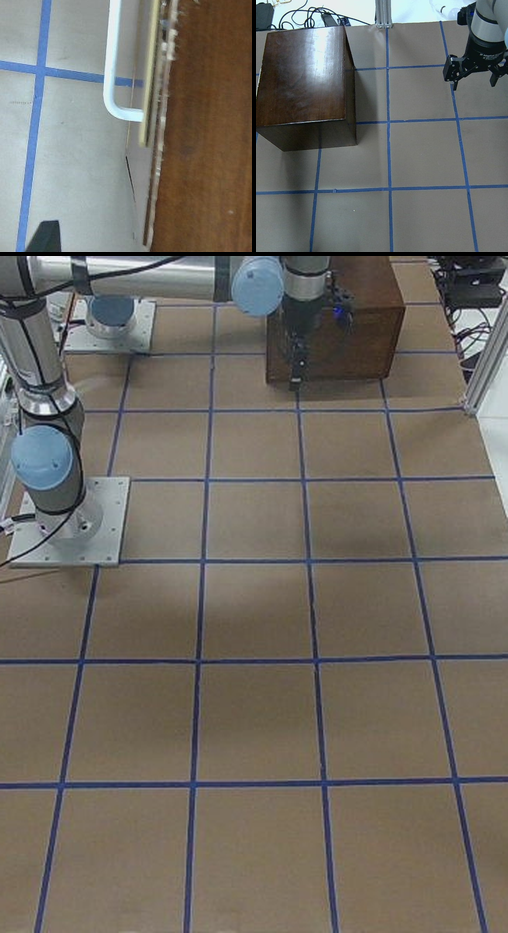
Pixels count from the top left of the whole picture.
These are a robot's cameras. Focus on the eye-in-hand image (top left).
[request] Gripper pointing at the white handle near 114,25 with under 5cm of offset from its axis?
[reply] Nope.
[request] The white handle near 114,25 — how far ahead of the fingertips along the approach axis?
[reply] 14.5cm.
